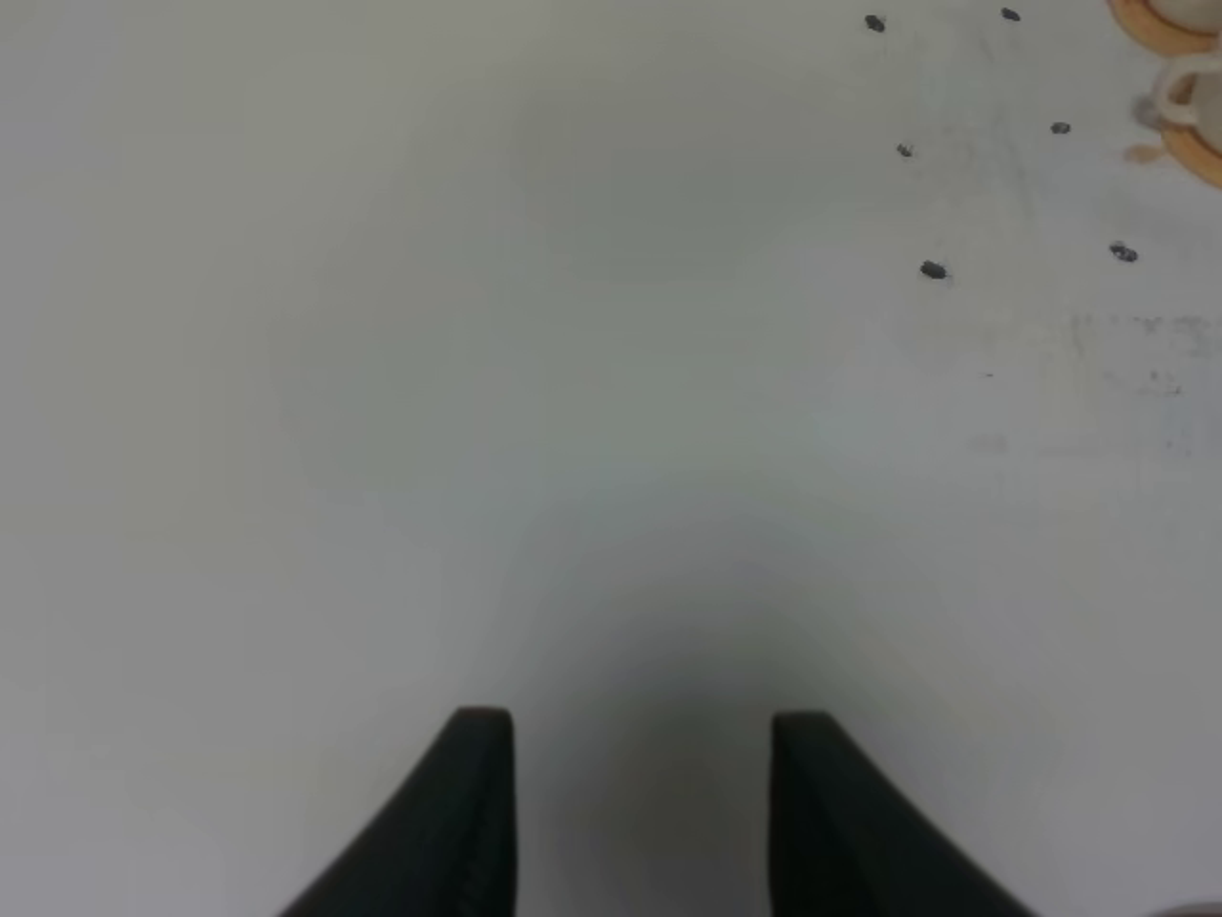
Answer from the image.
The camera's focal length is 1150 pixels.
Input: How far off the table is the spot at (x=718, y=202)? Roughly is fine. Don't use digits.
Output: zero inches
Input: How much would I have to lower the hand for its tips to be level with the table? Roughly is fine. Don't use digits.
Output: eight inches
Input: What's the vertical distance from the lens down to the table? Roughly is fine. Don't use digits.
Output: twelve inches
